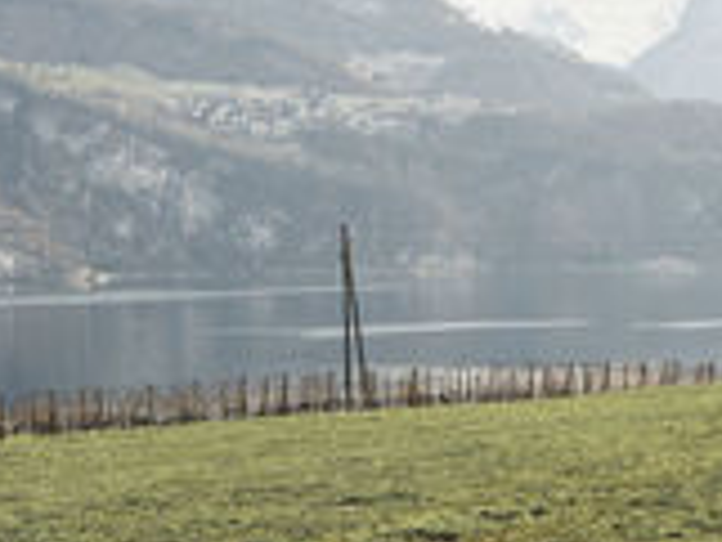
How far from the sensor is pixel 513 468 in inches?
1459

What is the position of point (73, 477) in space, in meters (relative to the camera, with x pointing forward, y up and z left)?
(41.72, -4.37, 6.10)

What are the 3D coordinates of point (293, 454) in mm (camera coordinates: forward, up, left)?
(44844, -4176, 1544)

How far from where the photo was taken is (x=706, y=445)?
39.4 m

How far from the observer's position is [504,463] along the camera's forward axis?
38225mm

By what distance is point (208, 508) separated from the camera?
105ft

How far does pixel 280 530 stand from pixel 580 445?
48.4 ft

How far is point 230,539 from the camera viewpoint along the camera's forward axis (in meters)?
27.4

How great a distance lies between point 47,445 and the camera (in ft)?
183

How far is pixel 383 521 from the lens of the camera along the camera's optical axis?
94.1ft

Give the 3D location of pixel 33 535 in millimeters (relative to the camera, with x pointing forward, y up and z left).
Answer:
(29619, -3978, 4936)

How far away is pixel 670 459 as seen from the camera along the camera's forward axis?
121 ft

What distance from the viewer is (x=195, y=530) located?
28.8 meters
